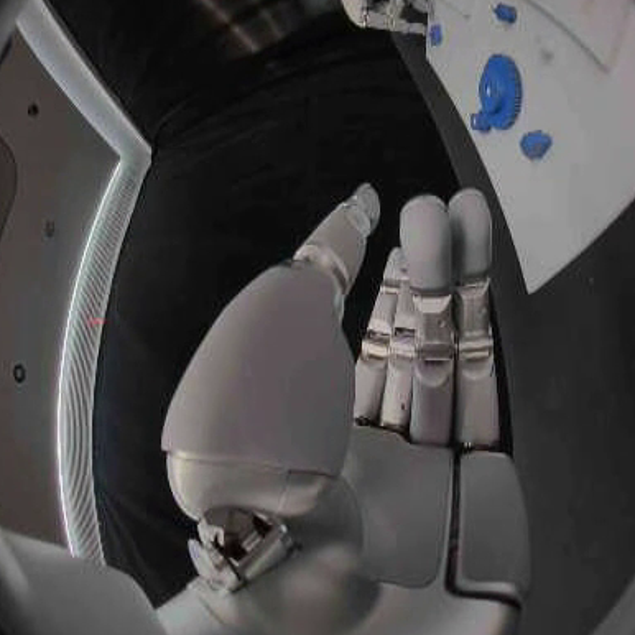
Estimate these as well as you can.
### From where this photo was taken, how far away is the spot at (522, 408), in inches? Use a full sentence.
Along the camera's viewing axis, the spot at (522, 408) is 7.5 inches out.

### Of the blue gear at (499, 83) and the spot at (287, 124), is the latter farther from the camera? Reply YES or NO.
YES

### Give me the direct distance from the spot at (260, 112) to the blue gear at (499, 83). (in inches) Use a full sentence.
distance from the spot at (260, 112) to the blue gear at (499, 83) is roughly 53.1 inches

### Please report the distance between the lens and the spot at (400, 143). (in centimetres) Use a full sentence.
The depth of the spot at (400, 143) is 80.0 centimetres.

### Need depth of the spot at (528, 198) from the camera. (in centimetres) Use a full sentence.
The spot at (528, 198) appears at a camera distance of 13.3 centimetres.

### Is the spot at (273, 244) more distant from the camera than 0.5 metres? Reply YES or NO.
YES

